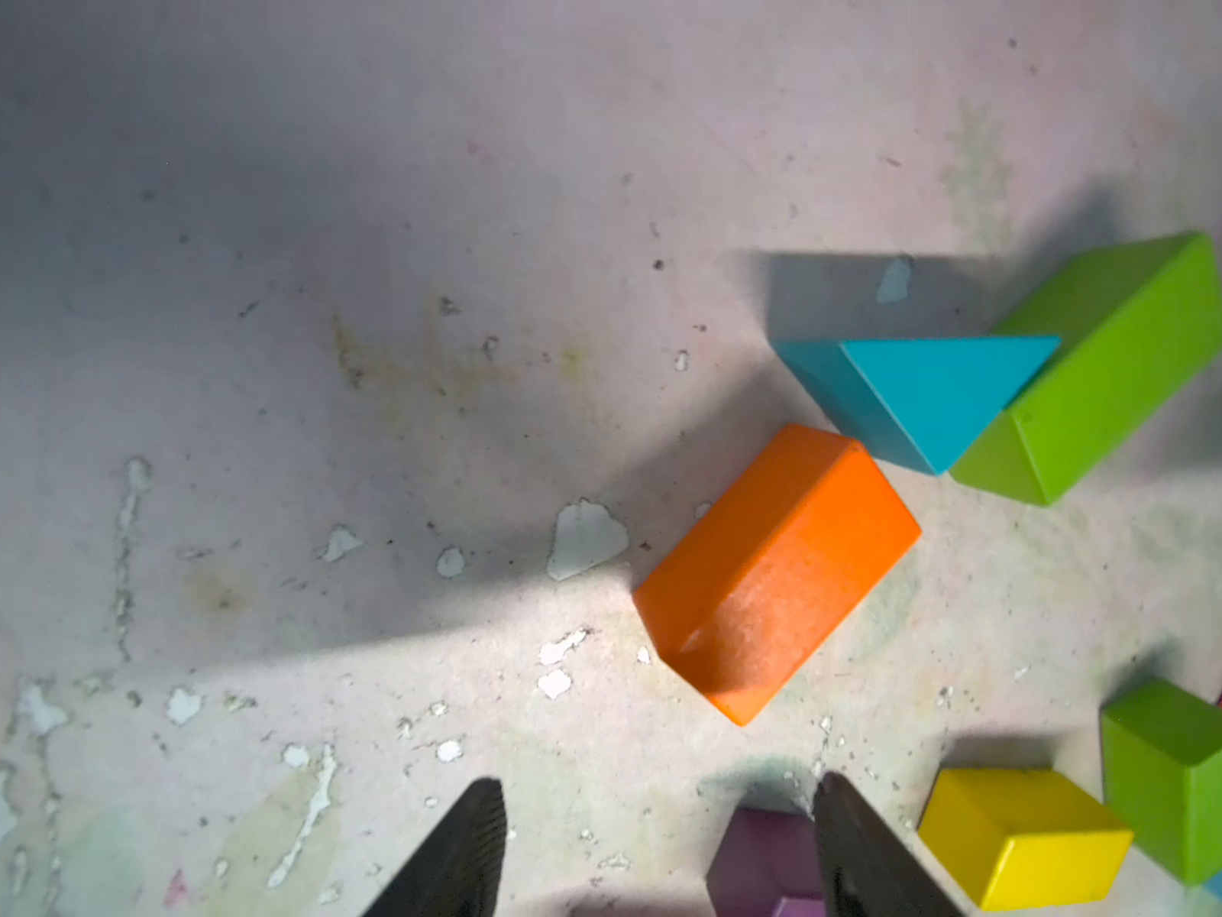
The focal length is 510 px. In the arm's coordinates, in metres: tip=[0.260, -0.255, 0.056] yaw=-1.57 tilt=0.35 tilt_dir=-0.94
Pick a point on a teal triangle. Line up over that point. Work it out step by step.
Teal triangle: at (939, 388)
Going straight down, the gripper lands at: (618, 644)
Offset right in the image ~ 0.063 m
Offset up in the image ~ 0.063 m
Image right, in the arm's axes = (cos(yaw), sin(yaw)) = (cos(-1.57), sin(-1.57)) = (0.001, -1.000)
Image up, in the arm's axes = (-sin(yaw), cos(yaw)) = (1.000, 0.001)
Move = offset right * image right + offset up * image up = 0.063 * (0.001, -1.000) + 0.063 * (1.000, 0.001) = (0.063, -0.063) m
Goal = tip + move = (0.260, -0.255) + (0.063, -0.063) = (0.323, -0.318) m
Length of the move = sqrt(0.063**2 + (-0.063)**2) = 0.089 m
Lined up before moving (within 0.02 m)? 0.089 >= 0.02, so no
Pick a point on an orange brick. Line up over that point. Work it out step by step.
Orange brick: at (774, 571)
Going straight down, the gripper lands at: (618, 644)
Offset right in the image ~ 0.028 m
Offset up in the image ~ 0.028 m
Image right, in the arm's axes = (cos(yaw), sin(yaw)) = (cos(-1.57), sin(-1.57)) = (0.001, -1.000)
Image up, in the arm's axes = (-sin(yaw), cos(yaw)) = (1.000, 0.001)
Move = offset right * image right + offset up * image up = 0.028 * (0.001, -1.000) + 0.028 * (1.000, 0.001) = (0.028, -0.028) m
Goal = tip + move = (0.260, -0.255) + (0.028, -0.028) = (0.288, -0.283) m
Length of the move = sqrt(0.028**2 + (-0.028)**2) = 0.040 m
Lined up before moving (within 0.02 m)? 0.040 >= 0.02, so no
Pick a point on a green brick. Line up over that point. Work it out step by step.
Green brick: at (1107, 357)
Going straight down, the gripper lands at: (618, 644)
Offset right in the image ~ 0.105 m
Offset up in the image ~ 0.068 m
Image right, in the arm's axes = (cos(yaw), sin(yaw)) = (cos(-1.57), sin(-1.57)) = (0.001, -1.000)
Image up, in the arm's axes = (-sin(yaw), cos(yaw)) = (1.000, 0.001)
Move = offset right * image right + offset up * image up = 0.105 * (0.001, -1.000) + 0.068 * (1.000, 0.001) = (0.068, -0.105) m
Goal = tip + move = (0.260, -0.255) + (0.068, -0.105) = (0.328, -0.360) m
Length of the move = sqrt(0.068**2 + (-0.105)**2) = 0.125 m
Lined up before moving (within 0.02 m)? 0.125 >= 0.02, so no
